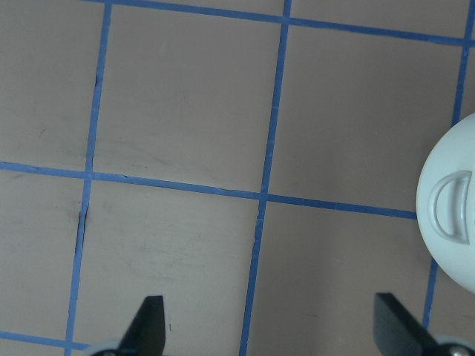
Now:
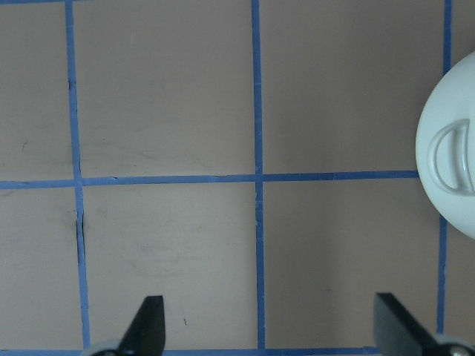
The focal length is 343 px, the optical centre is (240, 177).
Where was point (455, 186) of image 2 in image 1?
[451, 233]
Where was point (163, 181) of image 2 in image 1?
[171, 186]
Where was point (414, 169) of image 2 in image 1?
[413, 211]
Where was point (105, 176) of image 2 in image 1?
[115, 173]
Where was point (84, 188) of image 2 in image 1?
[93, 181]
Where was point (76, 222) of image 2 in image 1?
[80, 213]
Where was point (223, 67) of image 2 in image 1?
[245, 87]
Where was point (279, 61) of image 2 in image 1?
[299, 89]
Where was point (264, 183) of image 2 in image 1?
[267, 203]
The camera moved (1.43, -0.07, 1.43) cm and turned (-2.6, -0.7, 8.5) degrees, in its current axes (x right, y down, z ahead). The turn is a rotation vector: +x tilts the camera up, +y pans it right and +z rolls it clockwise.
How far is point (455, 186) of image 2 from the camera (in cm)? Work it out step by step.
Same point in image 1: (451, 233)
Lens distortion: small
Corrected for the turn = (451, 233) rotated by (2.6, 0.7, -8.5) degrees = (461, 185)
Disparity in x = 461 − 455 = 6 px, too small to triangulate
Depth by eye ≈ 33.0 cm
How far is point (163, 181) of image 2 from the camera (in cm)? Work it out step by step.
Same point in image 1: (171, 186)
Lens distortion: small
Corrected for the turn = (171, 186) rotated by (2.6, 0.7, -8.5) degrees = (176, 180)
Disparity in x = 176 − 163 = 13 px
Pixels from centre = 176 − 240 = -64 px
Depth = (focal length × move right − pixels from centre × move ahead) ÷ disparity = (343 × 1.43 − (-64) × 1.43) ÷ 13 = (490.49 − (-91.52)) ÷ 13 = 582.01 ÷ 13 = 44.8 cm
